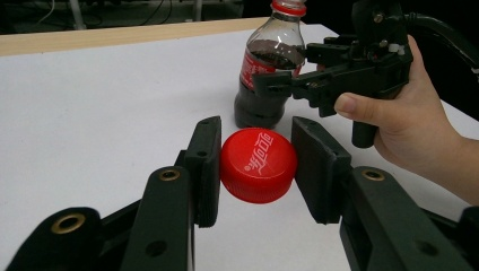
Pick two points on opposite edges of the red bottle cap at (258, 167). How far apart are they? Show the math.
Actual size ≈ 3.2 cm
Edges: (258, 128), (258, 203)
Size in the image = 203 − 128 = 75 px
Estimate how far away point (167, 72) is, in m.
0.35
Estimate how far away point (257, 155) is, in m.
0.10
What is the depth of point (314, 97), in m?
0.21
